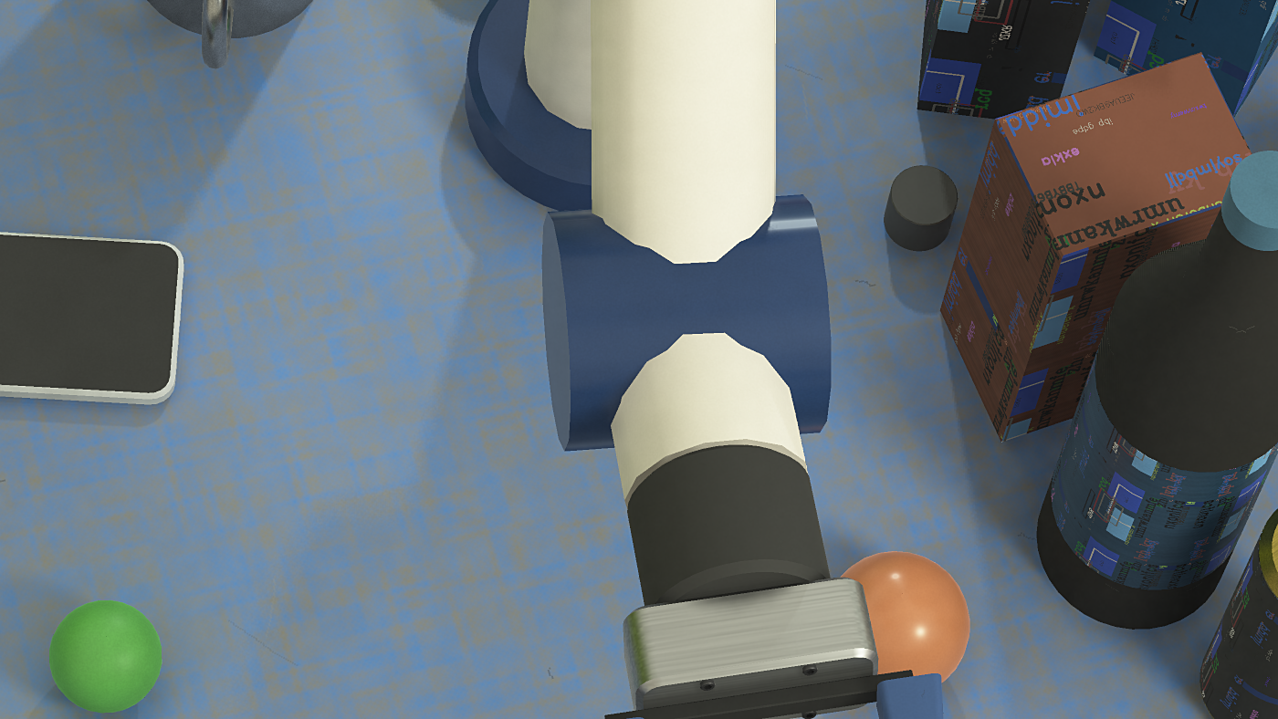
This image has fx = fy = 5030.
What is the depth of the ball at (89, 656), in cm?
188.6
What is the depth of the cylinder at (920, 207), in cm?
201.2
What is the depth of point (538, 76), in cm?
200.0
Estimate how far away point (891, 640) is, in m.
1.905
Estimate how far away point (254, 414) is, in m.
1.982
